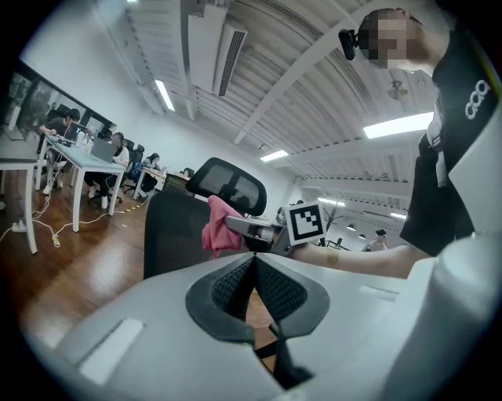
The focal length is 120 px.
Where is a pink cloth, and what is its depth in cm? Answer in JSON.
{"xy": [217, 228], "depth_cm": 23.7}
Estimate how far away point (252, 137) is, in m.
3.380
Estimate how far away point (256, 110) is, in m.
1.973
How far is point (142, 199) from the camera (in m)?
2.196
